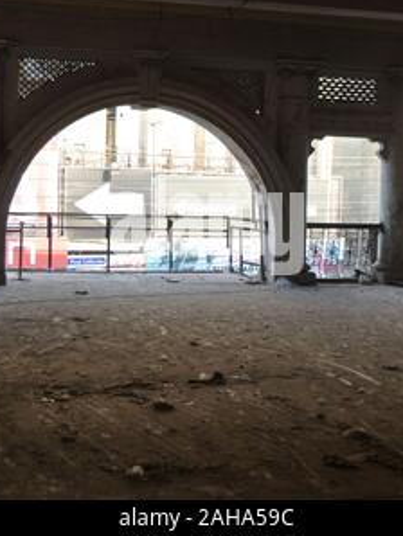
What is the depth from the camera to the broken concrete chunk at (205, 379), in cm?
560.5
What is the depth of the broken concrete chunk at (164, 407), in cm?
484.8
